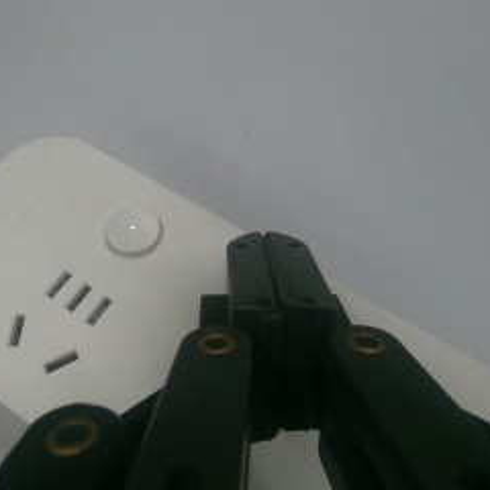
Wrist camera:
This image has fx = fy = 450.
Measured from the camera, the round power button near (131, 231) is 4.5 inches away.
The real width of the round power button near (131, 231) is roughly 0.6 inches.
